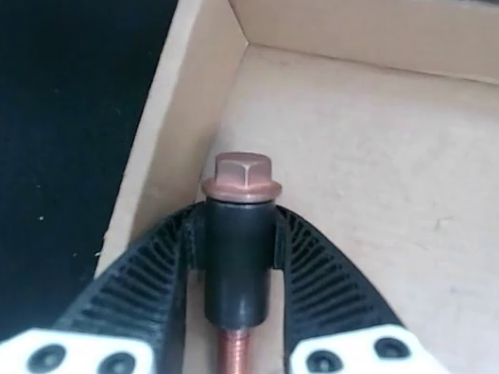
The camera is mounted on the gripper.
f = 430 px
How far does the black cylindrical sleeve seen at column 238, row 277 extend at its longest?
Around 34 millimeters, longest side.

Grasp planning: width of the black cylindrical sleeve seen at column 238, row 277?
Probably around 18 millimeters.

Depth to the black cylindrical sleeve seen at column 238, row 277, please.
Close to 116 millimeters.

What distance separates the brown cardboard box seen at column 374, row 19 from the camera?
Estimated at 122 millimeters.

